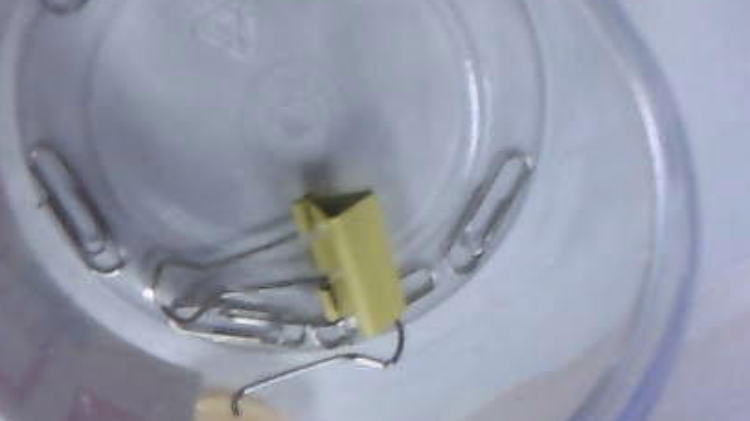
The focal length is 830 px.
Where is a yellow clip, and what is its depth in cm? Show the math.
Location: (344, 228)
Opposite edges: (331, 197), (376, 333)
Apparent size = √((376 - 331)² + (333 - 197)²) = 143 px
Real size ≈ 2.7 cm
Distance from the camera = focal length × real size / apparent size = 830 × 2.7 / 143 = 15.7 cm
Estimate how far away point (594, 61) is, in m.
0.162
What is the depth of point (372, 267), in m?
0.154
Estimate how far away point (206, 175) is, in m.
0.158
